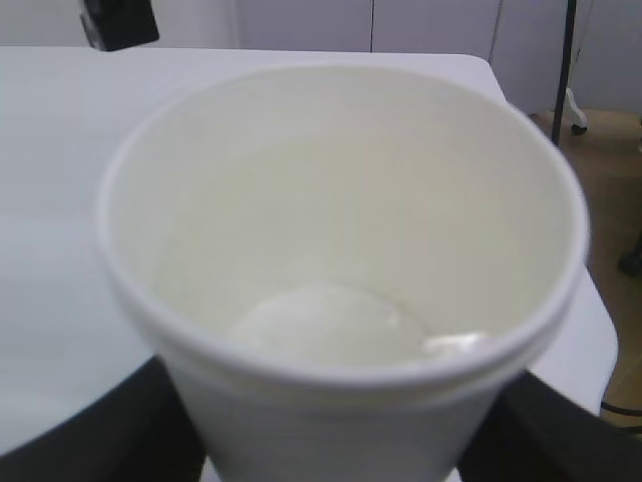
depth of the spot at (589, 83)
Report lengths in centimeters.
158.8 centimeters
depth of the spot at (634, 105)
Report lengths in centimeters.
163.6 centimeters
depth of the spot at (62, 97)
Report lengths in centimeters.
38.7 centimeters
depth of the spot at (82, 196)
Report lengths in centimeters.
27.6 centimeters
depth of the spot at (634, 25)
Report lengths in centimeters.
147.1 centimeters
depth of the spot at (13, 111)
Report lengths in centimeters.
36.7 centimeters
